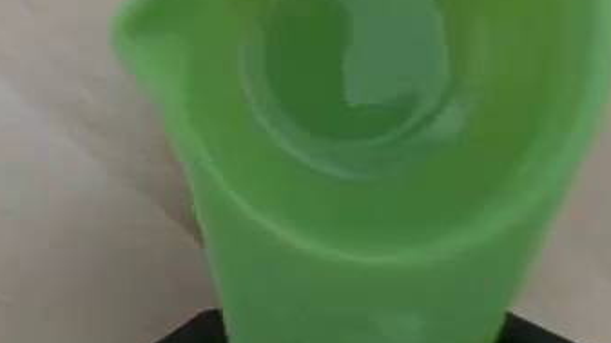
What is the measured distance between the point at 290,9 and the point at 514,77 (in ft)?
0.139

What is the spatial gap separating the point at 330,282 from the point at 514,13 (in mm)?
60

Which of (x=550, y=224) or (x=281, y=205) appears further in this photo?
(x=550, y=224)

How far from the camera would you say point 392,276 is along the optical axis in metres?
0.091

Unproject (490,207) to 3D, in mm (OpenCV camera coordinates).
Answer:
(31, 6, 100)

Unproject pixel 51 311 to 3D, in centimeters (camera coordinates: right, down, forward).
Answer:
(-4.8, 2.6, 10.8)

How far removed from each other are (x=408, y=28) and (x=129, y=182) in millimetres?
58

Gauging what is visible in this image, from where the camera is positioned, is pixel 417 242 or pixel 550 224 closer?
pixel 417 242

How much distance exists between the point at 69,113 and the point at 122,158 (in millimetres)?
12

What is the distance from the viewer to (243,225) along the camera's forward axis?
0.093m

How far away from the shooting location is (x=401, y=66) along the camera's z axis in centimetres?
10.7

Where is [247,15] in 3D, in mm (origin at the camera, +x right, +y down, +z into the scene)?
(-10, -27, 105)

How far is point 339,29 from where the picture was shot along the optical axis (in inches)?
4.17

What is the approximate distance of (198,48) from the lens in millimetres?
104

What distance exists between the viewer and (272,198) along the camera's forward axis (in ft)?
0.318

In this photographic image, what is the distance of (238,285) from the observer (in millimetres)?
93

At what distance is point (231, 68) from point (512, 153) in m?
0.052

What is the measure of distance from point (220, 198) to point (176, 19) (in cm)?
3.3

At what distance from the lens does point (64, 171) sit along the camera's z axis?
108 mm

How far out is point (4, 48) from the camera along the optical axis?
10.6cm
